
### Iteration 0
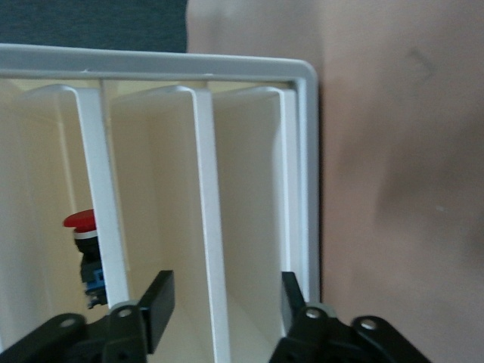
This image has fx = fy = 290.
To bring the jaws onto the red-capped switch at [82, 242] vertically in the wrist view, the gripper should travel 0.4 inches up.
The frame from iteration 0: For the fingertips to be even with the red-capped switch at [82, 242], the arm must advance 2.7 inches.

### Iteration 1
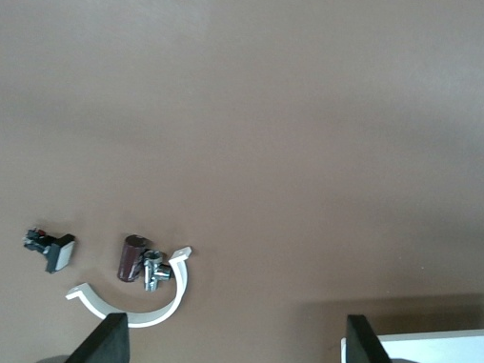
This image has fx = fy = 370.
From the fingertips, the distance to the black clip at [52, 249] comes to 16.8 inches.

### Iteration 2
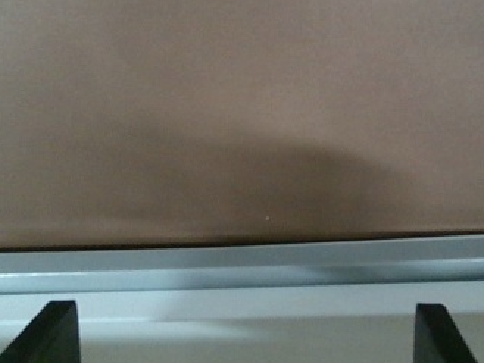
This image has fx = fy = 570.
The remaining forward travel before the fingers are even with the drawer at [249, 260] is 0.9 inches.
